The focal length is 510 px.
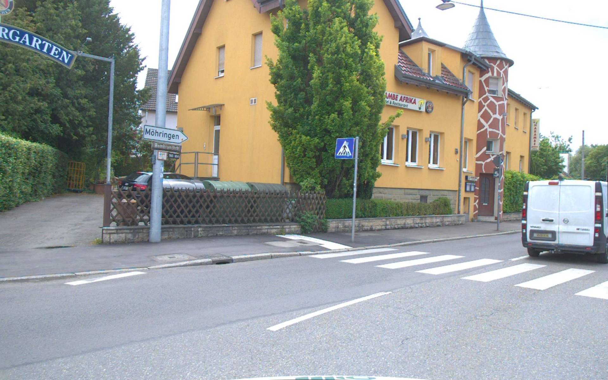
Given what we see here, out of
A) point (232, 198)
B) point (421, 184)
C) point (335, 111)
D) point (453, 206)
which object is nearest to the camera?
point (232, 198)

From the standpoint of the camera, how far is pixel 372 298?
7576 millimetres

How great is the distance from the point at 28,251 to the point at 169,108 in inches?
1567

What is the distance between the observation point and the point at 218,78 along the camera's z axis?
73.8 ft

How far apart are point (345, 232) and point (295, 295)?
993cm

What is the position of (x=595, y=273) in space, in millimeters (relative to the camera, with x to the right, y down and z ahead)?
(5914, 1707, 10547)

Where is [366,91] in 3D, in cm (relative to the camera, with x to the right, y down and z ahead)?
(182, -287, 1617)

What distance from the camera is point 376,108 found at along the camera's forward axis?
56.6 feet

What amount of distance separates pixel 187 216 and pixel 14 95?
13.0 metres

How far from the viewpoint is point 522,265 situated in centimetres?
1148

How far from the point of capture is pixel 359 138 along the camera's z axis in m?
16.7

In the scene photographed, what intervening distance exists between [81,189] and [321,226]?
1638 cm

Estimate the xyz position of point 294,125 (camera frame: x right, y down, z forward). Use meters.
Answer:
(-0.47, -1.93, 16.78)

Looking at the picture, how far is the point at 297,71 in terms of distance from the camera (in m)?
16.8

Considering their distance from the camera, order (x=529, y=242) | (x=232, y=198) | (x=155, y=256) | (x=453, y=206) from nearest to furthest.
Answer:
(x=155, y=256) < (x=529, y=242) < (x=232, y=198) < (x=453, y=206)

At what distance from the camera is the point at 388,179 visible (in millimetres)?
21399

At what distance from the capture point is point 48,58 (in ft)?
35.1

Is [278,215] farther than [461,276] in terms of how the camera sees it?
Yes

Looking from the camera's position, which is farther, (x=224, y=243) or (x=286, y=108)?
(x=286, y=108)

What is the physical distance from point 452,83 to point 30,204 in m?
18.4

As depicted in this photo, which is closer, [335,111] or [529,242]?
[529,242]

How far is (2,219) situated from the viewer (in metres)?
14.9

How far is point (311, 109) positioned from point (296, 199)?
4216 mm
